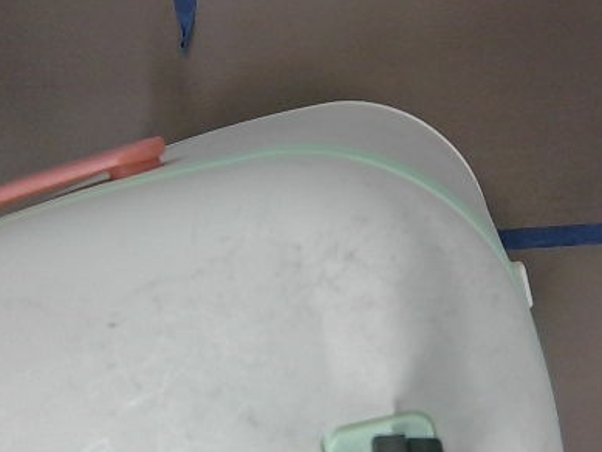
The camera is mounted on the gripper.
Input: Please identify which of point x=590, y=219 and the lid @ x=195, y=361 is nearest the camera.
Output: The lid @ x=195, y=361.
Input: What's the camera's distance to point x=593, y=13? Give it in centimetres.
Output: 29 cm.
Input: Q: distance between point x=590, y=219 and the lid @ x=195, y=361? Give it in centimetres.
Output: 22 cm.
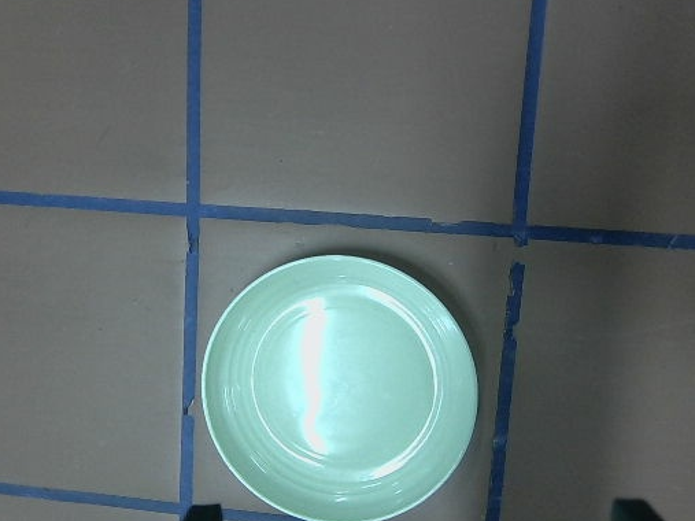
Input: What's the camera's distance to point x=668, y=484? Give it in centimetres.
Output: 46 cm.
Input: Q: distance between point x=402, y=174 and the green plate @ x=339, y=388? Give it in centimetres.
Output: 17 cm.
